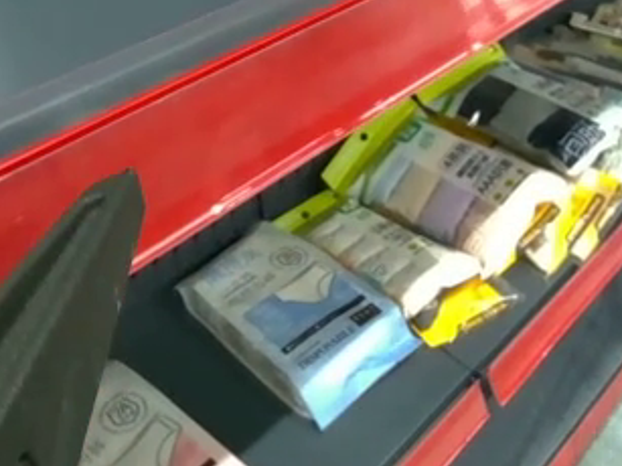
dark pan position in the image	Not in this picture.
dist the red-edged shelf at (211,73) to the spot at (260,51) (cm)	1.8
